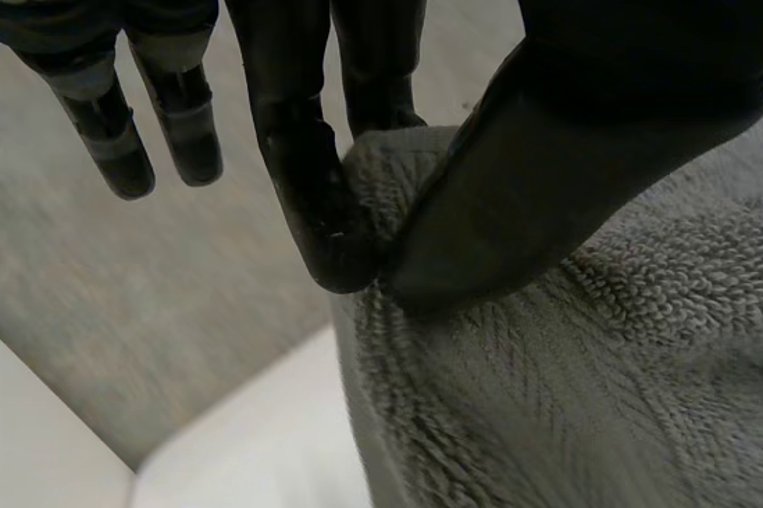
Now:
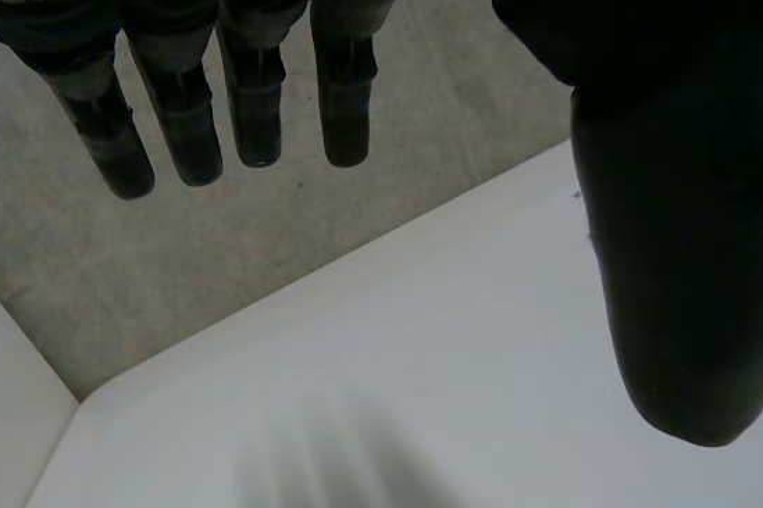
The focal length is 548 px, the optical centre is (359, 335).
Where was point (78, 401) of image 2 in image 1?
[133, 471]
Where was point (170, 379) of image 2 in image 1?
[228, 441]
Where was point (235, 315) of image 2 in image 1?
[278, 364]
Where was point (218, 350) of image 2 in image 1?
[271, 405]
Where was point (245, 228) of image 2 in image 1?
[277, 277]
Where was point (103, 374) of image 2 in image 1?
[154, 439]
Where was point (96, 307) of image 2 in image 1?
[140, 375]
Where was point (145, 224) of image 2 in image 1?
[178, 287]
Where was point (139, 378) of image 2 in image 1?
[194, 441]
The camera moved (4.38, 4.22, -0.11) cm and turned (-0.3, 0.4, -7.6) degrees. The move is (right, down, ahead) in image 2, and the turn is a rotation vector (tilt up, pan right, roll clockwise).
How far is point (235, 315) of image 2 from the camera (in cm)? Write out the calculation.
Same point in image 1: (278, 364)
Lens distortion: small
With the camera's turn undone = (278, 364) rotated by (0.3, -0.4, 7.6) degrees = (271, 350)
Disparity in x = 271 − 235 = 36 px
Pixels from centre = 271 − 359 = -88 px
Depth = (focal length × move right − pixels from centre × move ahead) ÷ disparity = (548 × 4.38 − (-88) × (-0.11)) ÷ 36 = (2400.24 − 9.68) ÷ 36 = 2390.56 ÷ 36 = 66.4 cm
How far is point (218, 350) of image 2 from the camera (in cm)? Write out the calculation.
Same point in image 1: (271, 405)
Lens distortion: small
With the camera's turn undone = (271, 405) rotated by (0.3, -0.4, 7.6) degrees = (259, 390)
Disparity in x = 259 − 218 = 41 px
Pixels from centre = 259 − 359 = -100 px
Depth = (focal length × move right − pixels from centre × move ahead) ÷ disparity = (548 × 4.38 − (-100) × (-0.11)) ÷ 41 = (2400.24 − 11) ÷ 41 = 2389.24 ÷ 41 = 58.3 cm
